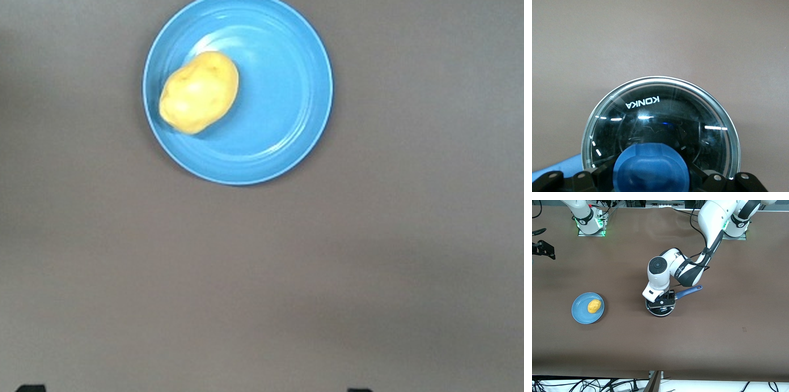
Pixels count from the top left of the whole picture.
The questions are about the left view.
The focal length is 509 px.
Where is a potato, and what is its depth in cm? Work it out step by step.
Pixel: (199, 92)
Edges: (168, 123), (231, 60)
Size in the image = √((231 − 168)² + (123 − 60)²) = 89 px
Real size ≈ 9.0 cm
Distance = focal length × real size ÷ size in the image = 509 × 9.0 ÷ 89 = 51.5 cm
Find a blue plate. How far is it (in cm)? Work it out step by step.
Pixel: (272, 128)
Edges: (170, 19), (306, 155)
Size in the image = √((306 − 170)² + (155 − 19)²) = 192 px
Real size ≈ 19.9 cm
Distance = focal length × real size ÷ size in the image = 509 × 19.9 ÷ 192 = 52.8 cm
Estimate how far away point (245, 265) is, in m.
0.598
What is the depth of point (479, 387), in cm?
62.6
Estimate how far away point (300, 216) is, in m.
0.582
